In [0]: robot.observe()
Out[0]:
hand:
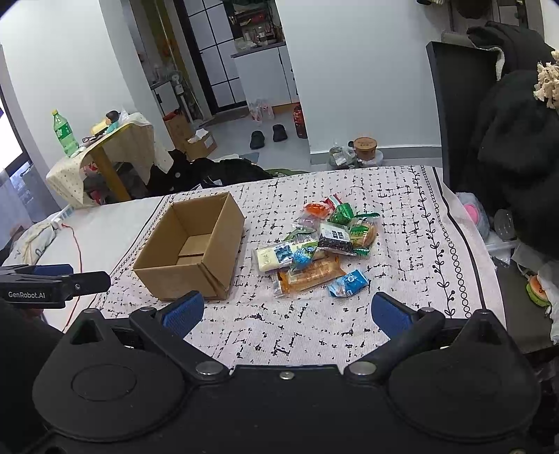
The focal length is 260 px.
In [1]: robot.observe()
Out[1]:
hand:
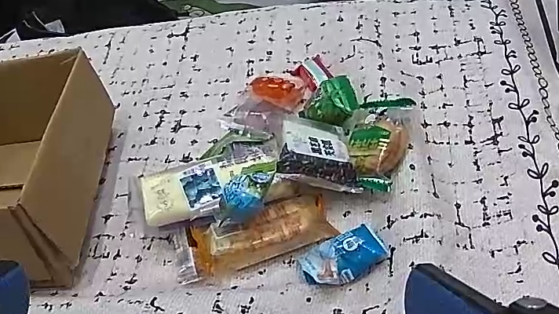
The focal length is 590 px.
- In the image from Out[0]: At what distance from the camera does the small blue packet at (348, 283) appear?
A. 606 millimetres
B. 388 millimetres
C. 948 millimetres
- B.
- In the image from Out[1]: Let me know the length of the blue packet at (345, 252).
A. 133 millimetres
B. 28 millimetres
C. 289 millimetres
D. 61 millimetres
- D.
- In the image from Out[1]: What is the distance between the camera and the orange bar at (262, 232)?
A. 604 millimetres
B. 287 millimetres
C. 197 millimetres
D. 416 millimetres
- D.
